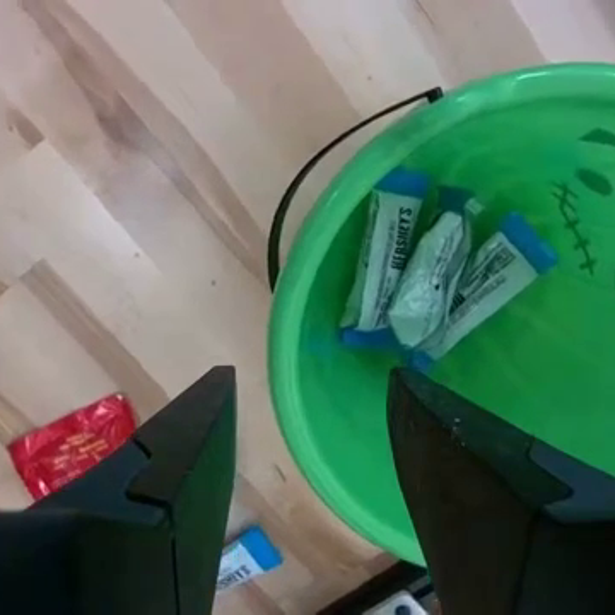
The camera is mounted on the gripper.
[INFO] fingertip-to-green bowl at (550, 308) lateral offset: 13 cm right.
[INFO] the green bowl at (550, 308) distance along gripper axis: 16 cm.
